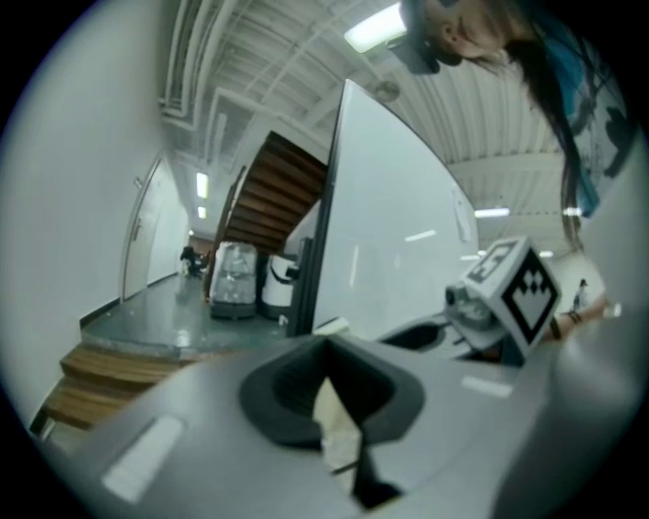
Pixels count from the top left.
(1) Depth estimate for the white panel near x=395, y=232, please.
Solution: 35 centimeters
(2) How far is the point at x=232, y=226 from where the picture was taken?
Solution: 265 centimeters
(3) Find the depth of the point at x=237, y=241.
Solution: 297 centimeters
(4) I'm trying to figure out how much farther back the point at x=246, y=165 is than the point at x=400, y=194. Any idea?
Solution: 183 centimeters
